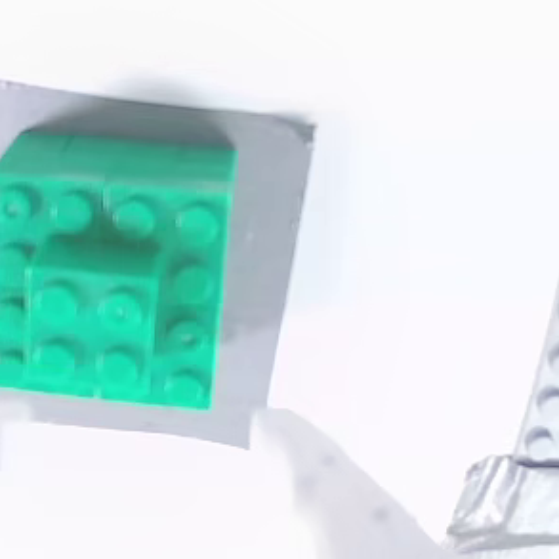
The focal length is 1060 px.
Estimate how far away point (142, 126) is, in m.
0.152
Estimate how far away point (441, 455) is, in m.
0.168
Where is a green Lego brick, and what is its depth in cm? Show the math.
Position in the image: (107, 226)
Edge pixels: (92, 394), (115, 138)
Size in the image = √((115 - 92)² + (394 - 138)²) = 257 px
Physical size ≈ 3.6 cm
Distance = focal length · physical size / size in the image = 1060 · 3.6 / 257 = 14.8 cm
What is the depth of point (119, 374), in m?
0.134
